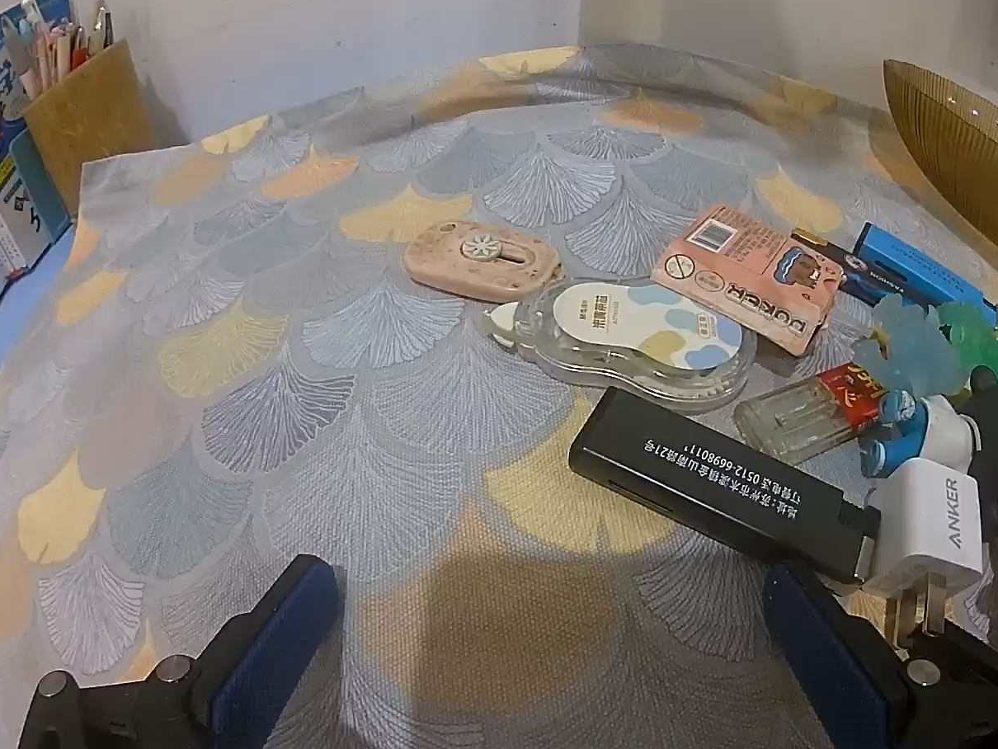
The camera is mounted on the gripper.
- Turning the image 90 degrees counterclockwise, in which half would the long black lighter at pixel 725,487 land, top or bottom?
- Top.
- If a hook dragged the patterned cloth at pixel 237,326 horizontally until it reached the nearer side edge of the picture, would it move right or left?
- Left.
